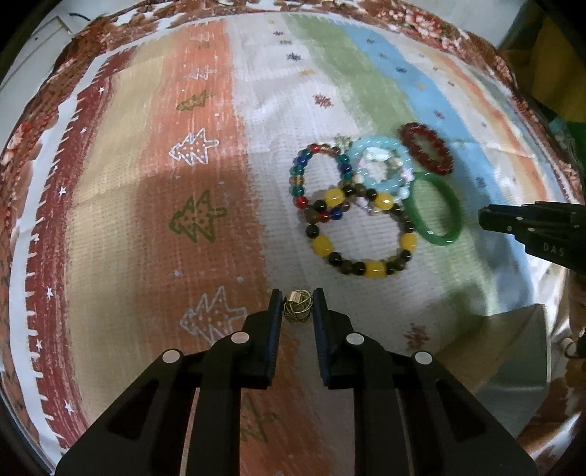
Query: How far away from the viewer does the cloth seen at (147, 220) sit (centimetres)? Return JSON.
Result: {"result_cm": 14.1}
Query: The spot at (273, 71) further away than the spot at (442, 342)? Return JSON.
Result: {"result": true}
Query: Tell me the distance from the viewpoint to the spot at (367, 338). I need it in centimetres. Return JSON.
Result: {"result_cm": 7.5}
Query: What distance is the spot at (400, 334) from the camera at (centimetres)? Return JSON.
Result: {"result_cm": 14.1}
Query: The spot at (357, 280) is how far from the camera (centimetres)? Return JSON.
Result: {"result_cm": 14.9}
